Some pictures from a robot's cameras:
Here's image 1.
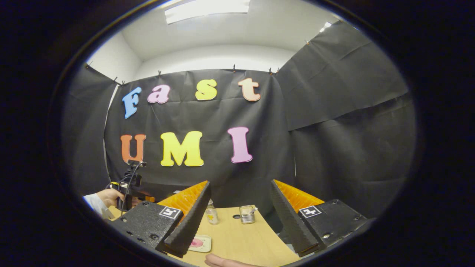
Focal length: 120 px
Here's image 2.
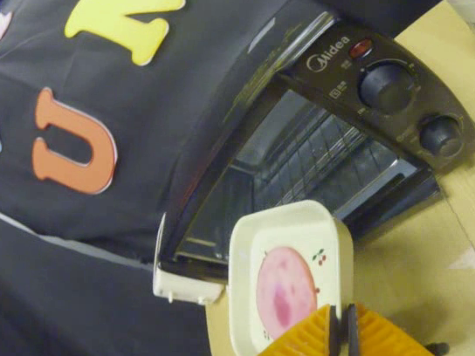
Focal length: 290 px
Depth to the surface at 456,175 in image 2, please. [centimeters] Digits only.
20.8
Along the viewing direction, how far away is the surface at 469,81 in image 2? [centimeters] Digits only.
22.1
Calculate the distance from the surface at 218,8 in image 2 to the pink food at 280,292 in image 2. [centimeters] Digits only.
50.5
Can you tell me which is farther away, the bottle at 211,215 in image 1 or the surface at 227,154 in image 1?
surface at 227,154 in image 1
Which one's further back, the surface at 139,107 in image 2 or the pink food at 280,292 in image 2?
surface at 139,107 in image 2
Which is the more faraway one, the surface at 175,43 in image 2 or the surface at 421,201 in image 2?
surface at 175,43 in image 2
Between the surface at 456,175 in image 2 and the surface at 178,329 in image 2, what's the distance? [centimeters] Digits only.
110.9
